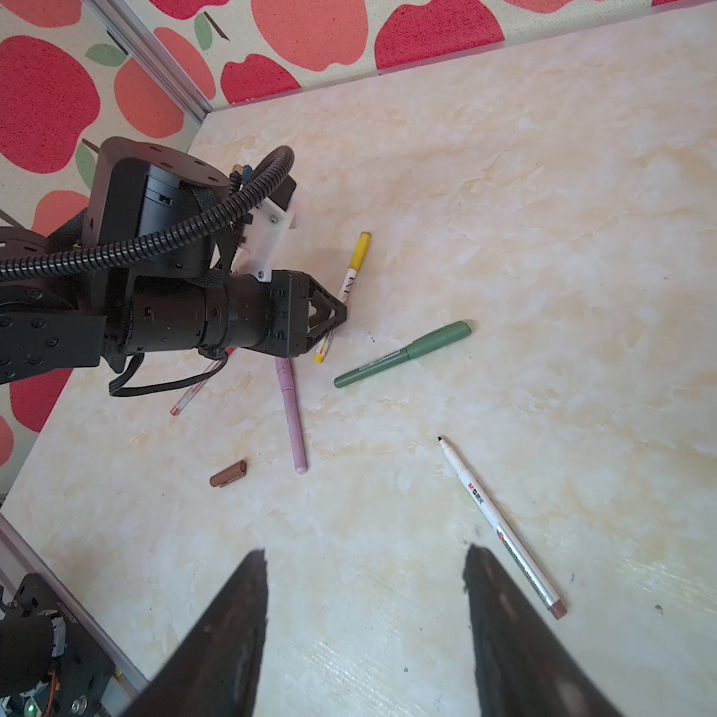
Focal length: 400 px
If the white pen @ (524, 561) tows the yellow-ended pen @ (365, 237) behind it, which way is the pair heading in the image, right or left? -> right
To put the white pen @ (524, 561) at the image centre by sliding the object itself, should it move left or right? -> left
